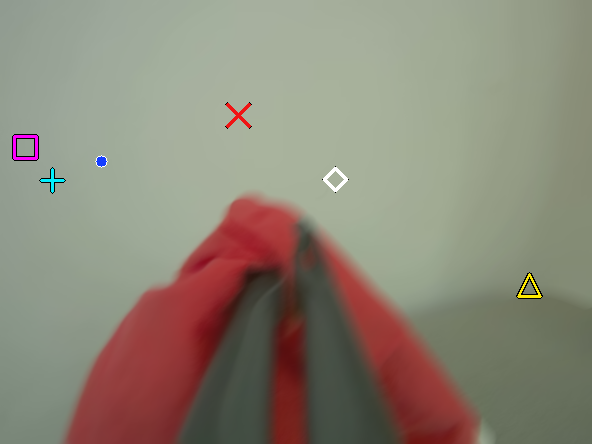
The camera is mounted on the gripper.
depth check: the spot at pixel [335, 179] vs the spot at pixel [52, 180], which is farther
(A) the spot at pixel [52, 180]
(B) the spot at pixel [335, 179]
(B) the spot at pixel [335, 179]
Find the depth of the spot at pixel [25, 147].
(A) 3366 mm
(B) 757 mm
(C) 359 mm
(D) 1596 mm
(C) 359 mm
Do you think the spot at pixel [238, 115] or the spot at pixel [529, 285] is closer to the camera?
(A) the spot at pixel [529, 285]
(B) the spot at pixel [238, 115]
(B) the spot at pixel [238, 115]
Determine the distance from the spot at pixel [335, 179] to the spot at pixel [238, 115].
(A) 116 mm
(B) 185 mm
(B) 185 mm
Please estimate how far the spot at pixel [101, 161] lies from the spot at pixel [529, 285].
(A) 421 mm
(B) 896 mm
(B) 896 mm
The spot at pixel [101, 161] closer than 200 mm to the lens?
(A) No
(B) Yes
(A) No
